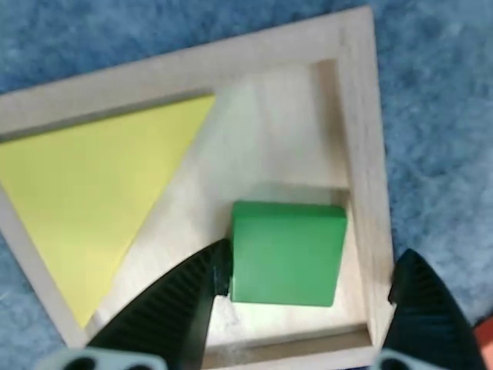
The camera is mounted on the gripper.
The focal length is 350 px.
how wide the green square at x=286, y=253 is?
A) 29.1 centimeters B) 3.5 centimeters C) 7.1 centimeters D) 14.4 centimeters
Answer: B) 3.5 centimeters
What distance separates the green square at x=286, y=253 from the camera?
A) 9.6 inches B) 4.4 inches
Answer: B) 4.4 inches
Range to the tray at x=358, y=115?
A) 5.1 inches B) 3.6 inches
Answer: B) 3.6 inches
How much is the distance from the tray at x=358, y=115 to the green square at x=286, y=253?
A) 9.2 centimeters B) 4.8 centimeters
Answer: B) 4.8 centimeters
